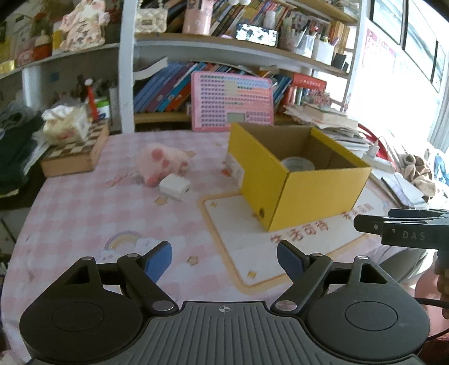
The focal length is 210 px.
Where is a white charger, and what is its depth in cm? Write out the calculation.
Position in the image: (173, 185)
Endpoints: (169, 197), (178, 175)
Apparent size = sqrt((178 - 169)**2 + (197 - 175)**2) = 24 px
Actual size ~ 4.5 cm
Distance = focal length * actual size / apparent size = 210 * 4.5 / 24 = 39.4 cm
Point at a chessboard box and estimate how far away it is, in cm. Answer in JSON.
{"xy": [77, 157], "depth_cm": 39.5}
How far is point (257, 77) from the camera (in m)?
0.710
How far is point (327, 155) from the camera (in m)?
0.477
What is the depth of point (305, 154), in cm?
54.9
